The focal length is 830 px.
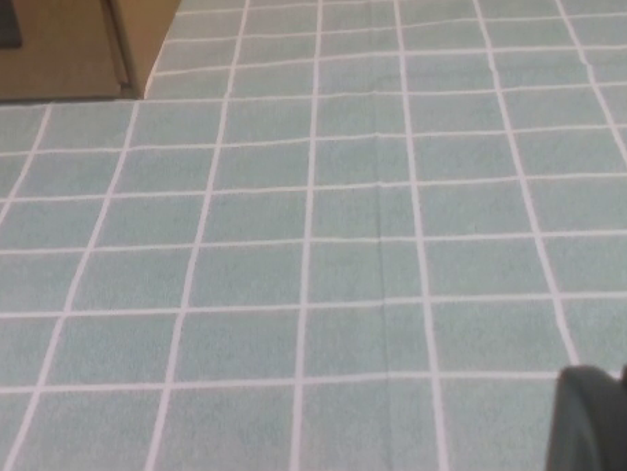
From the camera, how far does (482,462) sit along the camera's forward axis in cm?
25.5

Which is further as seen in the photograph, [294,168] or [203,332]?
[294,168]

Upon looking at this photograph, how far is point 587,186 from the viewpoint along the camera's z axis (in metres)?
0.36

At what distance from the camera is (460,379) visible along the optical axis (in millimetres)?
282

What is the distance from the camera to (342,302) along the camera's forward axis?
0.32m

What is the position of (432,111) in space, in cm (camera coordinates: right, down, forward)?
(5.9, -6.1, 41.6)

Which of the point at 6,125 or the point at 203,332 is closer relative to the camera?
the point at 203,332

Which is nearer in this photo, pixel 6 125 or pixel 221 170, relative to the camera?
pixel 221 170

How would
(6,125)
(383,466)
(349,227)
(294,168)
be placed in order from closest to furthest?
(383,466) < (349,227) < (294,168) < (6,125)

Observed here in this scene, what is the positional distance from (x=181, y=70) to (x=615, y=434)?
1.332 ft

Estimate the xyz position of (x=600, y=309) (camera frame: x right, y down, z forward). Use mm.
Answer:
(104, 27, 303)

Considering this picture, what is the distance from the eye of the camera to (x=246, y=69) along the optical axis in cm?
46.5

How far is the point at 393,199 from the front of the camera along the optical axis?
0.36m

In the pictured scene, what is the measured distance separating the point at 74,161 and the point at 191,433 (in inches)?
7.26

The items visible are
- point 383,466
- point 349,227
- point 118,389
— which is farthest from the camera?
point 349,227

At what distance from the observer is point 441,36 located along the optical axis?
1.567 feet

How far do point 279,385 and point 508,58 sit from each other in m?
0.25

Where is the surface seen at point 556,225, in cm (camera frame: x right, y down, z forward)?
(9.9, -0.4, 34.1)

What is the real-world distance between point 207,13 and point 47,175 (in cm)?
18.0

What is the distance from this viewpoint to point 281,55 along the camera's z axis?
474 millimetres

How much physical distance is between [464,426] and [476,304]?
2.26 inches

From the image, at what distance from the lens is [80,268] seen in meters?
0.34

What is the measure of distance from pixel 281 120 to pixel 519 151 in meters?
0.12
